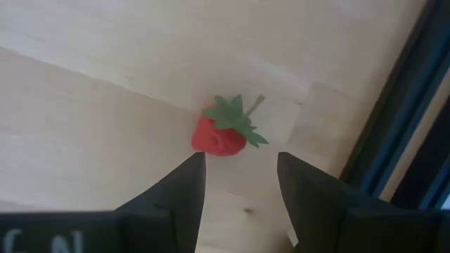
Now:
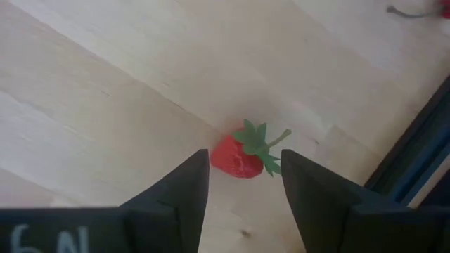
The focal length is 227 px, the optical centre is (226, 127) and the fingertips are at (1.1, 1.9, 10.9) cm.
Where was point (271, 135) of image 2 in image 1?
[246, 106]
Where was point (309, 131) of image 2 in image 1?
[290, 93]
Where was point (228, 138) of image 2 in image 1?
[202, 119]
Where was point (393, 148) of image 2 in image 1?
[382, 92]
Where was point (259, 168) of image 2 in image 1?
[241, 142]
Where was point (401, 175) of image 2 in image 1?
[395, 118]
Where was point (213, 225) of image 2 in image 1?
[213, 206]
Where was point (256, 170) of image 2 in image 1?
[239, 145]
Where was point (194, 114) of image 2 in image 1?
[164, 101]
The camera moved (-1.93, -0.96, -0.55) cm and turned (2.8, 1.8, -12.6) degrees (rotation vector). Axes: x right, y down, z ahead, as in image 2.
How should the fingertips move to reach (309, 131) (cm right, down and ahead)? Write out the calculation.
Same point in image 1: (290, 93)
Lens distortion: small
Without the rotation = (290, 93) rotated by (-2.8, -1.8, 12.6) degrees = (287, 118)
Shift in x = 287 - 309 = -22 px
Pixels from centre = 287 - 226 = 61 px
Depth = (focal length × move right - pixels from centre × move ahead) / shift = (227 × (-1.93) - 61 × (-0.55)) / (-22) = (-438.11 - (-33.55)) / (-22) = -404.56 / (-22) = 18.4 cm
Right of the camera = (x - centre x) × depth / focal length = (309 - 226) × 18.4 / 227 = 6.7 cm
Down from the camera = (y - centre y) × depth / focal length = (131 - 127) × 18.4 / 227 = 0.3 cm
From the fingertips = (right, down, depth) - fingertips = (6.7, 0.3, 18.4) - (1.1, 1.9, 10.9) = (5.6, -1.6, 7.5) cm
Between the fingers? no
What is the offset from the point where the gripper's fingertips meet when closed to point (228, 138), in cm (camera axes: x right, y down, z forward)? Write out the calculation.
Same point in image 1: (202, 119)
Lens distortion: small
Without the rotation = (202, 119) rotated by (-2.8, -1.8, 12.6) degrees = (196, 124)
Shift in x = 196 - 228 = -32 px
Pixels from centre = 196 - 226 = -30 px
Depth = (focal length × move right - pixels from centre × move ahead) / shift = (227 × (-1.93) - (-30) × (-0.55)) / (-32) = (-438.11 - 16.5) / (-32) = -454.61 / (-32) = 14.2 cm
Right of the camera = (x - centre x) × depth / focal length = (228 - 226) × 14.2 / 227 = 0.1 cm
Down from the camera = (y - centre y) × depth / focal length = (138 - 127) × 14.2 / 227 = 0.7 cm
From the fingertips = (right, down, depth) - fingertips = (0.1, 0.7, 14.2) - (1.1, 1.9, 10.9) = (-1.0, -1.2, 3.3) cm
Between the fingers? no
